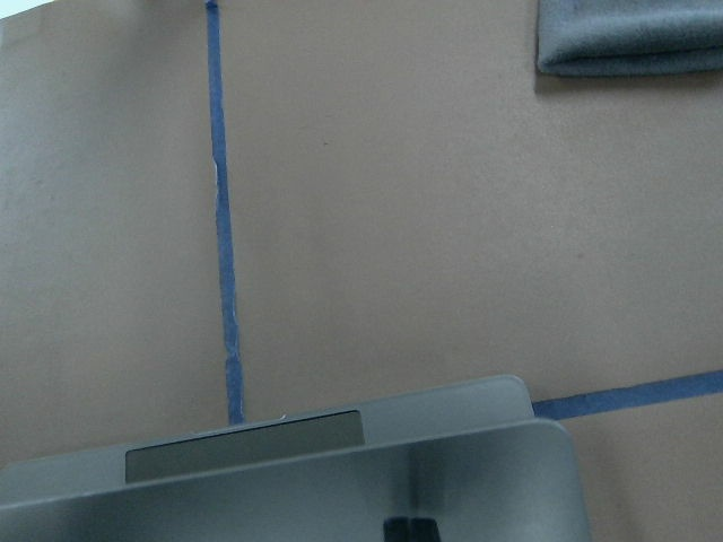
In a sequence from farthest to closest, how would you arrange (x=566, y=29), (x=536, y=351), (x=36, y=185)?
1. (x=36, y=185)
2. (x=566, y=29)
3. (x=536, y=351)

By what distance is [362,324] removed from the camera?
0.297m

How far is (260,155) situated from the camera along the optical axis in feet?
1.156

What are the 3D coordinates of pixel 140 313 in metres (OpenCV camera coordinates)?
(-0.141, 0.028, 0.332)

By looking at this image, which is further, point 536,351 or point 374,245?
point 374,245

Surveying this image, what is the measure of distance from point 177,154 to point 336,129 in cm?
11.6

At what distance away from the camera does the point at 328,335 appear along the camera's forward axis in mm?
299

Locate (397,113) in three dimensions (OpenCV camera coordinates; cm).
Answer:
(2.2, -10.1, 33.9)

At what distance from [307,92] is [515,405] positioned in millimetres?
245

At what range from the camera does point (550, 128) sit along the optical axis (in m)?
0.311

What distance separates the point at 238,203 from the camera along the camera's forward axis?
0.343 meters

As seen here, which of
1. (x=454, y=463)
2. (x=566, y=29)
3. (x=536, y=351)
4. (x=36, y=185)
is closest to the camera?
(x=454, y=463)

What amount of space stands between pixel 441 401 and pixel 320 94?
220 millimetres

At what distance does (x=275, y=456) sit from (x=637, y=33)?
0.305 meters

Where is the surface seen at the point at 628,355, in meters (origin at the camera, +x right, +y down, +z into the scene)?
(0.133, 0.043, 0.261)

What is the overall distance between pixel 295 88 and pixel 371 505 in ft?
0.898

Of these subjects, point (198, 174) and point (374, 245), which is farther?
point (198, 174)

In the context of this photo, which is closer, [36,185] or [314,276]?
[314,276]

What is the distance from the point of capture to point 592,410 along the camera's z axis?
0.256m

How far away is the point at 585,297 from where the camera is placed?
27.5cm

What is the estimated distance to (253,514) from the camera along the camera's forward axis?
0.228 m

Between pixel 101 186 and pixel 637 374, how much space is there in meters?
0.361

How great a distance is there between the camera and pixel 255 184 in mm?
346
